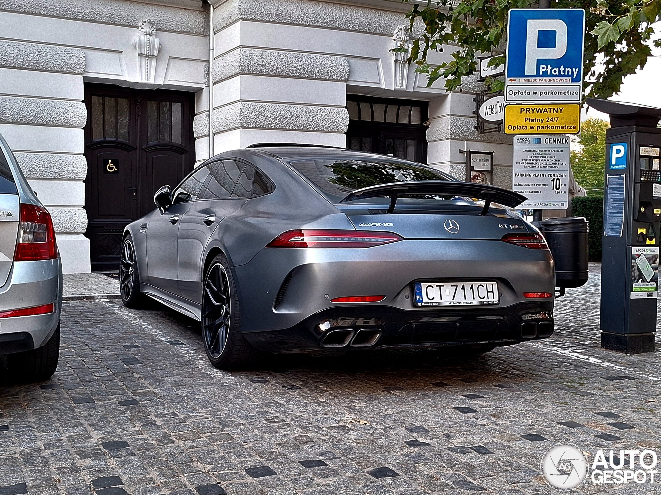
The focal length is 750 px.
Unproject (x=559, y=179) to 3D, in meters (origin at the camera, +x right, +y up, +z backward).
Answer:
(2.19, 0.66, -7.13)

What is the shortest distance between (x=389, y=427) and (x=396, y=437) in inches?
6.7

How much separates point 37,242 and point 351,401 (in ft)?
6.27

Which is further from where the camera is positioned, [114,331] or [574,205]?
[574,205]

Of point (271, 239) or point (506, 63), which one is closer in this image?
point (271, 239)

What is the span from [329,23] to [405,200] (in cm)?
867

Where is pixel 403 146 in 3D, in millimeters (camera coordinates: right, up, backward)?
(1396, 1951, -14328)

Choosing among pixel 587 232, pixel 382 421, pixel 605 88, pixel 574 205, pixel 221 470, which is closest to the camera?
pixel 221 470

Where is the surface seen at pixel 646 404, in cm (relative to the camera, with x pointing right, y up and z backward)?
(182, -91, -430)

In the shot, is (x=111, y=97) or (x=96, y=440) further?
(x=111, y=97)

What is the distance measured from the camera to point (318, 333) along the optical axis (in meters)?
4.15

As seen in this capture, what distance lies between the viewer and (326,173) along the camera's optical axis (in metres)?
4.81

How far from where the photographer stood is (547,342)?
6.38 meters

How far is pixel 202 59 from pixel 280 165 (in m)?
8.29

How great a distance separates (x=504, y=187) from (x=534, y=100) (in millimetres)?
8128

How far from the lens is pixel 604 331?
6051 mm

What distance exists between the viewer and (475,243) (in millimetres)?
4375

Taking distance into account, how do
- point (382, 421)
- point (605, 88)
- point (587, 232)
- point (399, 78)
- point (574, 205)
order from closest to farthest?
point (382, 421) < point (587, 232) < point (605, 88) < point (399, 78) < point (574, 205)

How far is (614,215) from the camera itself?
591cm

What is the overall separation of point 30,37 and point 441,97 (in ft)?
23.4

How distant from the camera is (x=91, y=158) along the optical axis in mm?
12148

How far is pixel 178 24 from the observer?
1236 cm

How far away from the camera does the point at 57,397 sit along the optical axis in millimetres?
4219
